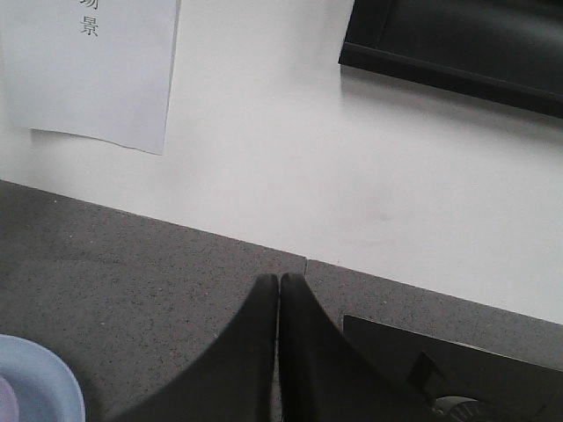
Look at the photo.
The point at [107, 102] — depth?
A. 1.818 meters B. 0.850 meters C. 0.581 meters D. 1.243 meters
C
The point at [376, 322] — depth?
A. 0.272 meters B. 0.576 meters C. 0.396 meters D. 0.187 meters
B
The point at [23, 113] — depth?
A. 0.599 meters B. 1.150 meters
A
